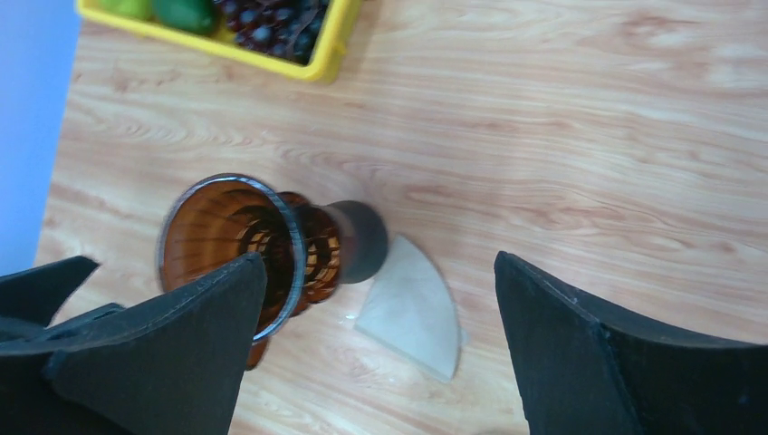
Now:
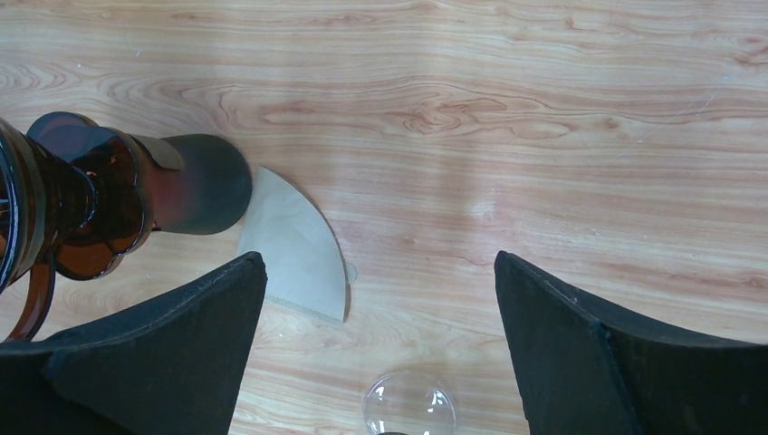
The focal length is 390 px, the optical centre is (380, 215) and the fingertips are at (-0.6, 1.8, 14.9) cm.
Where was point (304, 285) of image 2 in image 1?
[421, 340]
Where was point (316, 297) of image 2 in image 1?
[430, 353]
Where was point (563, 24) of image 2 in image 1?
[688, 155]
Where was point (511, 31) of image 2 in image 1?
[638, 154]
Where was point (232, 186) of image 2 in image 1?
[375, 248]
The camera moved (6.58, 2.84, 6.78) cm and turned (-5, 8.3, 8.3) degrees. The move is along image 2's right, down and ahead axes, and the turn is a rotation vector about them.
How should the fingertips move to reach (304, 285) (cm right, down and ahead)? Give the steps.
Same point in image 1: (421, 340)
Lens distortion: small
Without the rotation = (421, 340) rotated by (5, -8.3, -8.3) degrees = (379, 300)
Parallax in x = 379 - 304 = 75 px
Pixels from centre = 379 - 380 = -1 px
Depth = (focal length * move right - pixels from centre * move ahead) / parallax = (390 * 6.58 - (-1) * 6.78) / 75 = (2566.2 - (-6.78)) / 75 = 2572.98 / 75 = 34.3 cm
Right of the camera = (x - centre x) * depth / focal length = (304 - 380) * 34.3 / 390 = -6.7 cm
Down from the camera = (y - centre y) * depth / focal length = (285 - 215) * 34.3 / 390 = 6.2 cm
Offset = (right, down, depth) - fingertips = (-6.7, 6.2, 34.3) - (-0.6, 1.8, 14.9) = (-6.1, 4.4, 19.4) cm
Would closing now pinch that exact spot? no
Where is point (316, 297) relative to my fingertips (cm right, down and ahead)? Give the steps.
Same point in image 1: (430, 353)
Lens distortion: small
Without the rotation = (430, 353) rotated by (5, -8.3, -8.3) degrees = (389, 310)
Parallax in x = 389 - 316 = 73 px
Pixels from centre = 389 - 380 = 9 px
Depth = (focal length * move right - pixels from centre * move ahead) / parallax = (390 * 6.58 - 9 * 6.78) / 73 = (2566.2 - 61.02) / 73 = 2505.18 / 73 = 34.3 cm
Right of the camera = (x - centre x) * depth / focal length = (316 - 380) * 34.3 / 390 = -5.6 cm
Down from the camera = (y - centre y) * depth / focal length = (297 - 215) * 34.3 / 390 = 7.2 cm
Offset = (right, down, depth) - fingertips = (-5.6, 7.2, 34.3) - (-0.6, 1.8, 14.9) = (-5.0, 5.4, 19.4) cm
Would closing now pinch that exact spot? no
